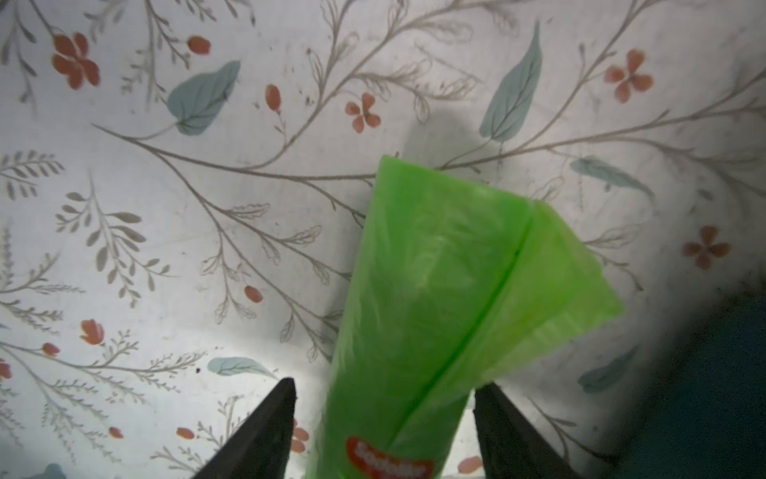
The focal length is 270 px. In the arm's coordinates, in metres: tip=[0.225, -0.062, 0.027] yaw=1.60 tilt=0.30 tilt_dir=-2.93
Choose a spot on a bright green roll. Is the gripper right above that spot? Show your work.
Bright green roll: pixel (477, 282)
Spot straight below the gripper: (382, 390)
Gap right in the picture ~ 0.023 m
Gap up in the picture ~ 0.046 m
Picture right, in the arm's axes = (cos(yaw), sin(yaw)) = (cos(1.60), sin(1.60)) = (-0.029, 1.000)
Picture up, in the arm's axes = (-sin(yaw), cos(yaw)) = (-1.000, -0.029)
Move = gap right * picture right + gap up * picture up = 0.023 * (-0.029, 1.000) + 0.046 * (-1.000, -0.029) = (-0.047, 0.022) m
Target = tip + move = (0.225, -0.062) + (-0.047, 0.022) = (0.178, -0.040) m
Length of the move = sqrt((-0.047)**2 + 0.022**2) = 0.052 m
Lined up (within 0.02 m)? 0.052 >= 0.02, so no
